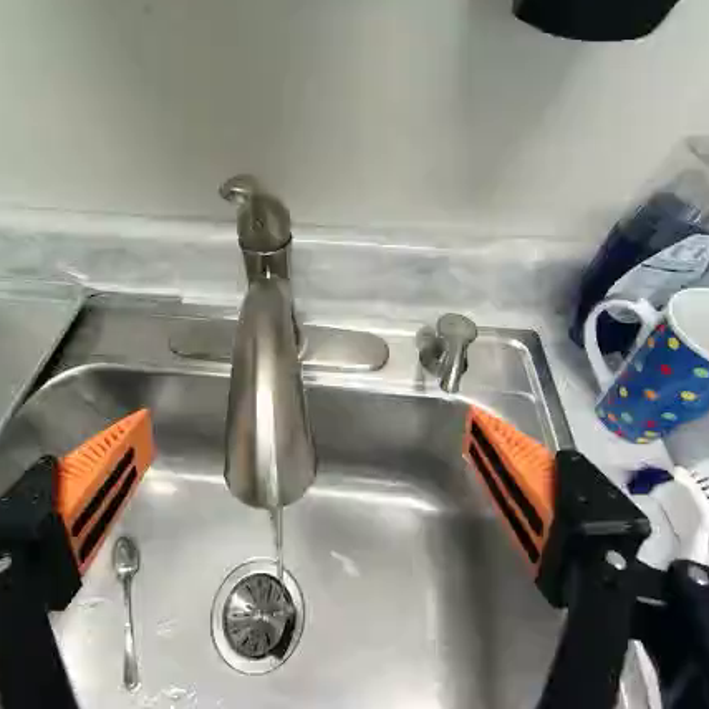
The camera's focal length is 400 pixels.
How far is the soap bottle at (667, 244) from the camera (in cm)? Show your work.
Real span ≈ 8.1 cm
Endpoints: (629, 211), (703, 274)
Span in the image = √((703 − 629)² + (274 − 211)²) = 97 px
Distance from the camera = focal length × real span ÷ span in the image = 400 × 8.1 ÷ 97 = 33.4 cm
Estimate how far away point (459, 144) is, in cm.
37.6
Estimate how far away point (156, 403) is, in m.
0.50
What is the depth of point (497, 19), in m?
0.30
